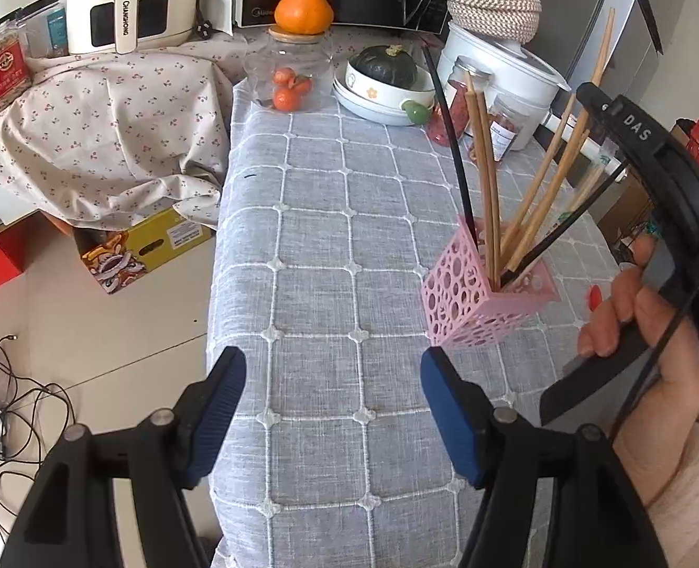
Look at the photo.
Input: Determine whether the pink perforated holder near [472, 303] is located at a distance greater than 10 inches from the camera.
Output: No
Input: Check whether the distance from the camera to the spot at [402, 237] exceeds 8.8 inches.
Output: Yes
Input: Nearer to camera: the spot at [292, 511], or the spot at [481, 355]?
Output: The spot at [292, 511]
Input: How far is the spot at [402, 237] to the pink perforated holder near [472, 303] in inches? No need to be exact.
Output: 6 inches
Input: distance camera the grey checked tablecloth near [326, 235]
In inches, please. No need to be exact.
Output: 13 inches
